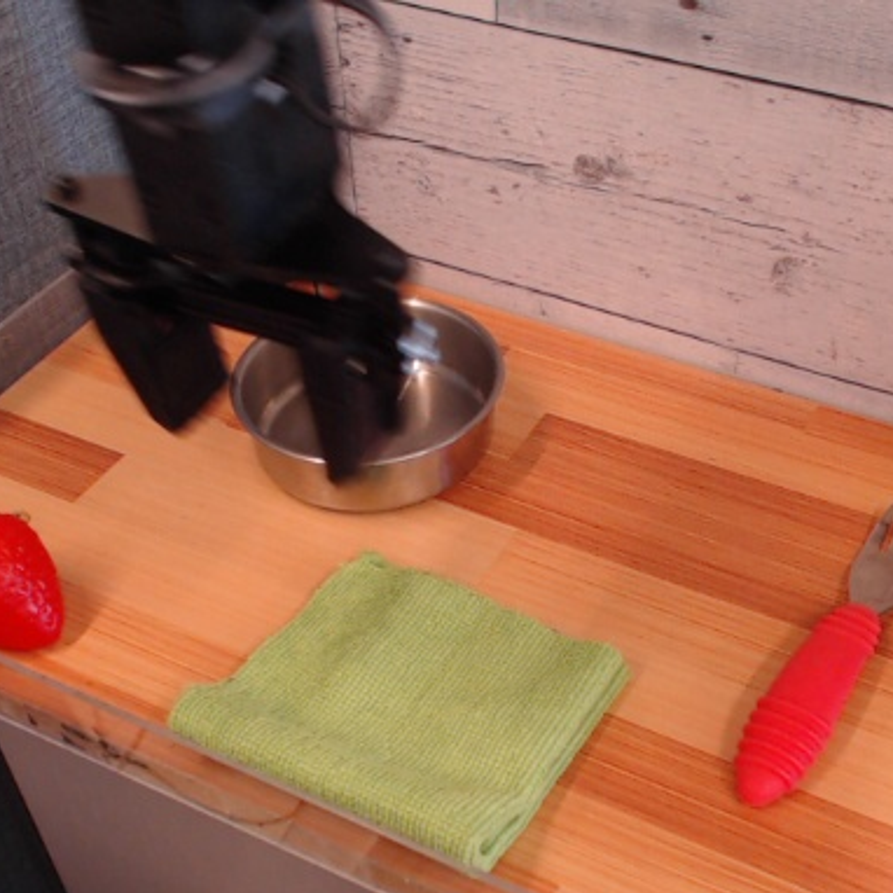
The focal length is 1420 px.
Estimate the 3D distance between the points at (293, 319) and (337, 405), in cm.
2.3
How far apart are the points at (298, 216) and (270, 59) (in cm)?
3.8
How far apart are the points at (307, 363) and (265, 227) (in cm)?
3.3
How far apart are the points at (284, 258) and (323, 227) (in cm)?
1.4
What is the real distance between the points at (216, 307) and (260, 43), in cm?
7.1
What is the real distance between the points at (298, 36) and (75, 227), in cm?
8.0
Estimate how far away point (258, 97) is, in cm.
31.5
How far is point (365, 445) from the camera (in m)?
0.370
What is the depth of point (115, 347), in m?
0.367
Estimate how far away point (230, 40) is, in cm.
30.2
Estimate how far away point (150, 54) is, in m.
0.295
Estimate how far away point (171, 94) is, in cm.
29.2
